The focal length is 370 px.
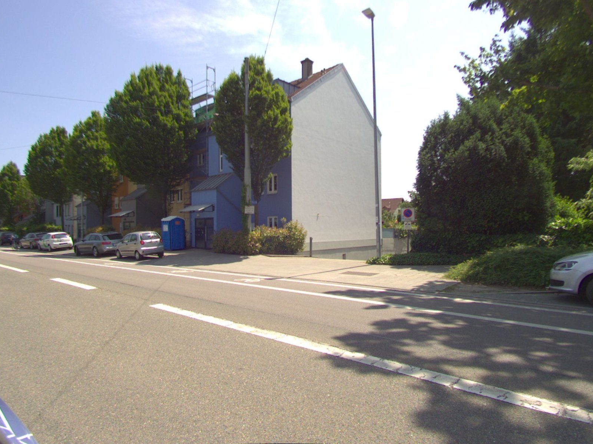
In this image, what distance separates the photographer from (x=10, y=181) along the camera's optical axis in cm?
5272

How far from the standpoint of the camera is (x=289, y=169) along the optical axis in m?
23.1

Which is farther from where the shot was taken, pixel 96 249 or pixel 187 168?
pixel 187 168

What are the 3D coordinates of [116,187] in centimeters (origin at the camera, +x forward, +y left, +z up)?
(3943, 1941, 358)

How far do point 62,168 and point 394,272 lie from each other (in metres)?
40.5

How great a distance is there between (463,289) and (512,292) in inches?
44.4

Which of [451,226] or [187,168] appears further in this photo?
[187,168]

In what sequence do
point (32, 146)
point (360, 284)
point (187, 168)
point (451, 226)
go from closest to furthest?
1. point (360, 284)
2. point (451, 226)
3. point (187, 168)
4. point (32, 146)

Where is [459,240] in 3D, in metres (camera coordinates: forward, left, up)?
(14.85, -6.46, -0.72)

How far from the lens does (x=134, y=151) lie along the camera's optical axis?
976 inches

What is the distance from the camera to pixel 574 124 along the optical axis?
2313 cm

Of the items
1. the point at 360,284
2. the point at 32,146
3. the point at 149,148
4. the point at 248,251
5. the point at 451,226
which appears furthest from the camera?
the point at 32,146

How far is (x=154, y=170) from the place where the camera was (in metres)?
25.7

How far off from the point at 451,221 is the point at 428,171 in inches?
85.2

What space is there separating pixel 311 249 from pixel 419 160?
10836 millimetres

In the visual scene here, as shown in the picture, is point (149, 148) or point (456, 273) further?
point (149, 148)

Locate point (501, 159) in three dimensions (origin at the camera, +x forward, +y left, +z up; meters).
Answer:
(13.51, -7.39, 2.20)

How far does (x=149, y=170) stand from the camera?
25.4 meters

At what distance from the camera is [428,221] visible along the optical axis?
15.7 meters

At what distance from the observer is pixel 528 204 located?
1399 cm

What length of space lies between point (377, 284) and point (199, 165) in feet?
75.0

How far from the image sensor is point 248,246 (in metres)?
19.7

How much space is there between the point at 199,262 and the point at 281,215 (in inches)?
270
